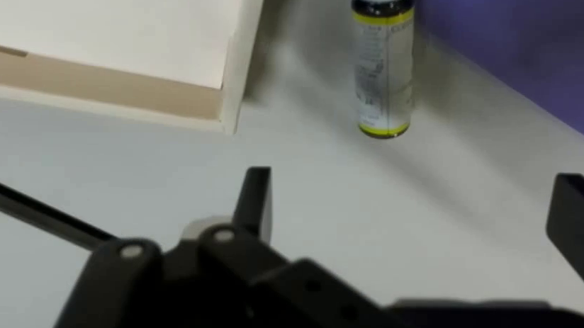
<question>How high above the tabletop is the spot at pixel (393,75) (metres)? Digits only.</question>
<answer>0.023</answer>
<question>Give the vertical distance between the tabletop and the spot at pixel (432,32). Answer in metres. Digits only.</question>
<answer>0.000</answer>
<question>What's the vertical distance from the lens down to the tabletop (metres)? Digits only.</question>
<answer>0.201</answer>
